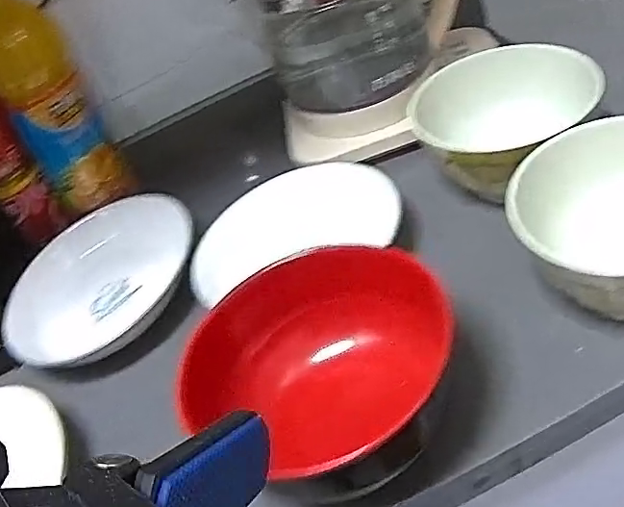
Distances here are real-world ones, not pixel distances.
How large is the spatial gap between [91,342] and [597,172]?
0.428 metres

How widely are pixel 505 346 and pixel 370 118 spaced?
0.263 meters

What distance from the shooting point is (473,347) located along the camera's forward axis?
45.0 cm

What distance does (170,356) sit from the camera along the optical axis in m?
0.551

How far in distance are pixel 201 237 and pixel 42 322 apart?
16.9 centimetres

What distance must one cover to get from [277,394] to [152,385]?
0.133 m

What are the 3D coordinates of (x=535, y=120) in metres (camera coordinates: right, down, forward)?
(0.182, -0.111, 0.564)

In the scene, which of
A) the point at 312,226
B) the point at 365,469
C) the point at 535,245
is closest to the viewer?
the point at 365,469

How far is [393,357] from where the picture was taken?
1.414ft

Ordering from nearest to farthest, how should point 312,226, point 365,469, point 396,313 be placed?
point 365,469 → point 396,313 → point 312,226

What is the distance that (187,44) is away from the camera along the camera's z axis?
28.28 inches

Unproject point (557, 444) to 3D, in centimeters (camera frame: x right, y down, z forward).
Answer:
(14.3, 11.6, 40.1)

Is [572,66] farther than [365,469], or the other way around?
[572,66]

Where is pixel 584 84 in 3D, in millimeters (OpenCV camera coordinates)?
(206, -132, 513)

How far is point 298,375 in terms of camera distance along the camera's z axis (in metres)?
0.456

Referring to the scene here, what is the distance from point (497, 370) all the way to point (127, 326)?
0.291 metres

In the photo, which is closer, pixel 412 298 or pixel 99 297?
pixel 412 298

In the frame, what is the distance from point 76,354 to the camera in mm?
553

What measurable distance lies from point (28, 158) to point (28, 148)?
0.096 ft

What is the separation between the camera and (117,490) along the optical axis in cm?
8.7

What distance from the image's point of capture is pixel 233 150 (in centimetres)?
75.1

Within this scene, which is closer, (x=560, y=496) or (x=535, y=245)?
(x=535, y=245)

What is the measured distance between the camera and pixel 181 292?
1.977 feet
